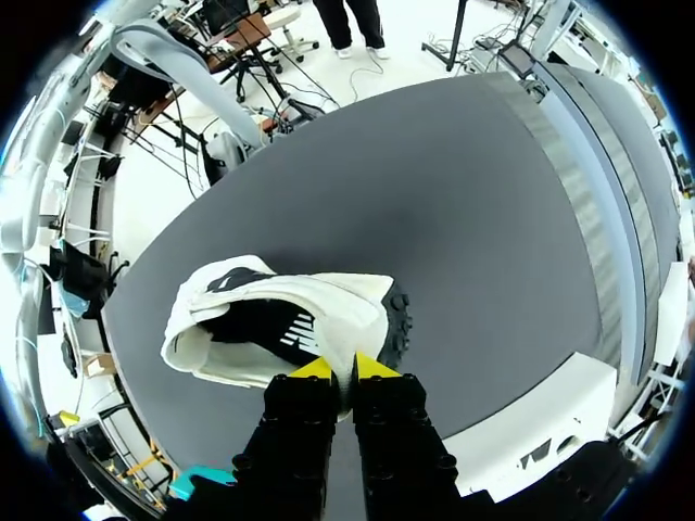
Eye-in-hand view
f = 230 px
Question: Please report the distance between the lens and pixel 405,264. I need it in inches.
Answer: I'd say 13.8 in.

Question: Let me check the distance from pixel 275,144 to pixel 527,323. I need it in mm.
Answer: approx 592 mm

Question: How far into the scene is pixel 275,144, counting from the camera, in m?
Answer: About 0.403 m from the camera.

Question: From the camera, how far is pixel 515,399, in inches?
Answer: It's 11.8 in away.

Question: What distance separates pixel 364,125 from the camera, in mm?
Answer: 374 mm, roughly.

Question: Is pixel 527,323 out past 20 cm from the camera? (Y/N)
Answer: Y

